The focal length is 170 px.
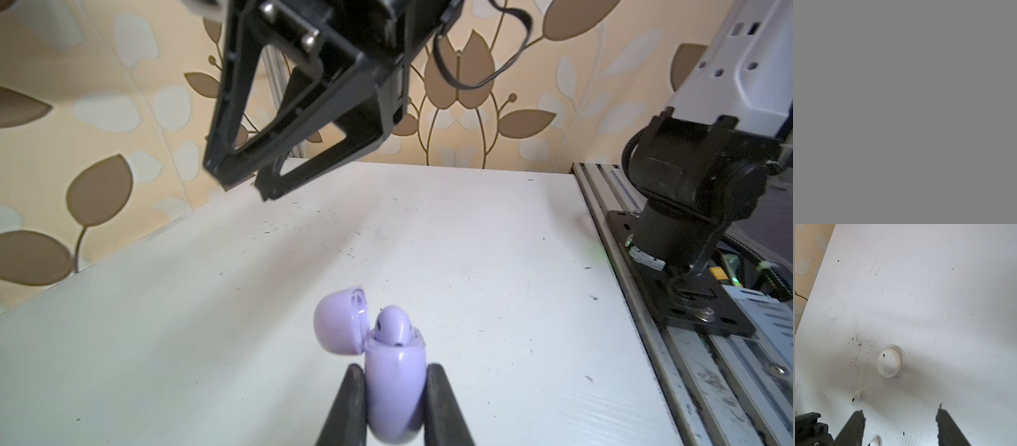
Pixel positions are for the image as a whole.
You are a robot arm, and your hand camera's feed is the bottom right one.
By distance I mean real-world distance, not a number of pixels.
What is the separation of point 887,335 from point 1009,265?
0.774 feet

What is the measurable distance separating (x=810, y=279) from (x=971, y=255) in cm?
61.5

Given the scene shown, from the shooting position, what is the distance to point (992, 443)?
221 mm

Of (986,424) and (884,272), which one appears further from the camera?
(884,272)

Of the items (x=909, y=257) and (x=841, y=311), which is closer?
(x=909, y=257)

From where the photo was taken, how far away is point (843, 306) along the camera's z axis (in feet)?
1.50

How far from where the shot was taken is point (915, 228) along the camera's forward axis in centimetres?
37.0

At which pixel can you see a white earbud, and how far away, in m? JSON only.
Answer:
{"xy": [857, 395], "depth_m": 0.351}

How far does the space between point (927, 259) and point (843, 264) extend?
0.30 metres

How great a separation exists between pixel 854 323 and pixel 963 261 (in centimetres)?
27.9

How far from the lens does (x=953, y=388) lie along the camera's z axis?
0.26 m

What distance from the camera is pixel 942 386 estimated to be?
0.27 m

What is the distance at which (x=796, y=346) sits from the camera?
560 mm

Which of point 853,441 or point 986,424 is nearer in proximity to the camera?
point 853,441

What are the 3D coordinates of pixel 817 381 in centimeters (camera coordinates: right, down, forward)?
(-24.2, 11.8, 45.2)

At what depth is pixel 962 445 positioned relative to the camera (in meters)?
0.07

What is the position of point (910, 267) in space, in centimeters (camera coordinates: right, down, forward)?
(1.0, -13.6, 35.3)

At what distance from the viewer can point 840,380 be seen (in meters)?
0.40
